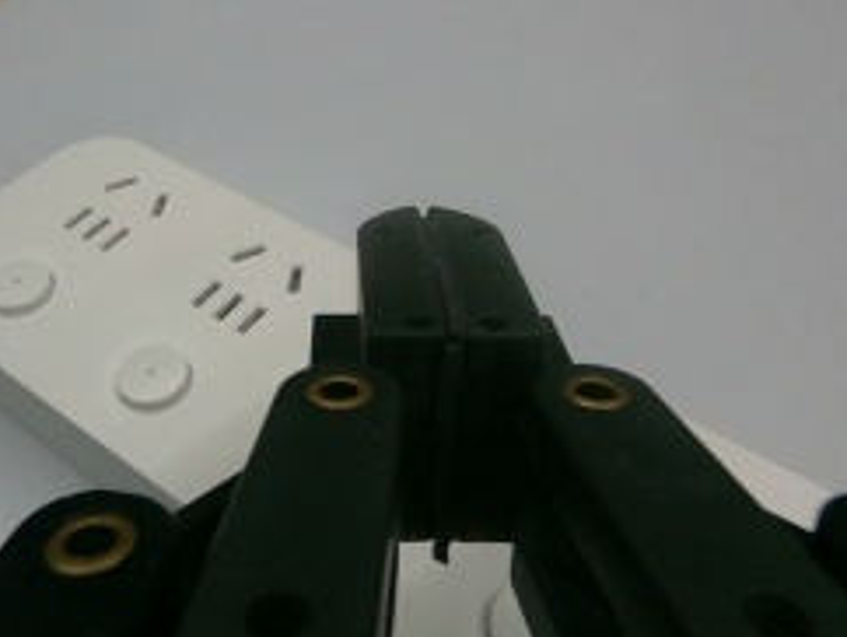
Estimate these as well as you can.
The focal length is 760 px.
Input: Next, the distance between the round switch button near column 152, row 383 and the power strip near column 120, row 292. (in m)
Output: 0.03 m
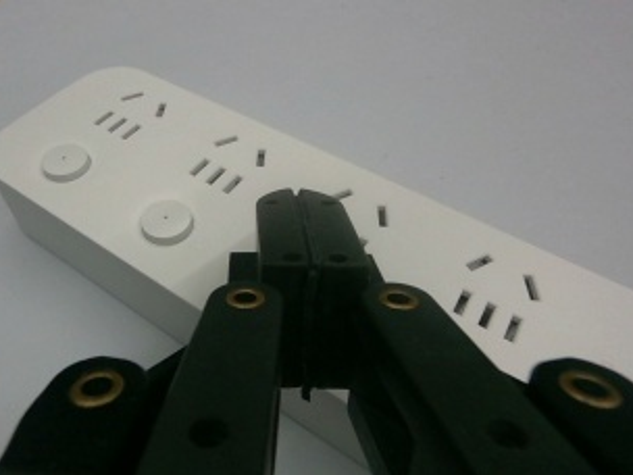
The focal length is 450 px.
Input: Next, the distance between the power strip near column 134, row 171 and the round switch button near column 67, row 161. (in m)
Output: 0.02 m
